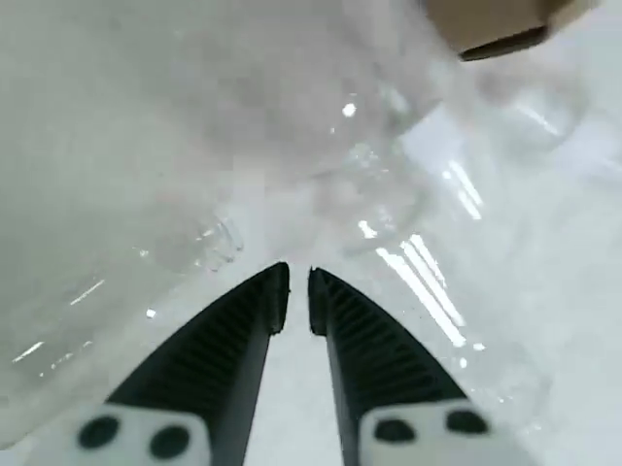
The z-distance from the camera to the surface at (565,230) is 7.0 inches.
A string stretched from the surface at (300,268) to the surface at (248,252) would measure 0.8 inches.
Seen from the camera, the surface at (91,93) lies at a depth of 6.0 inches.
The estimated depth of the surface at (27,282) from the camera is 6.5 inches.
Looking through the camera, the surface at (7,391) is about 7.0 inches away.
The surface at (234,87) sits 6.1 inches from the camera.
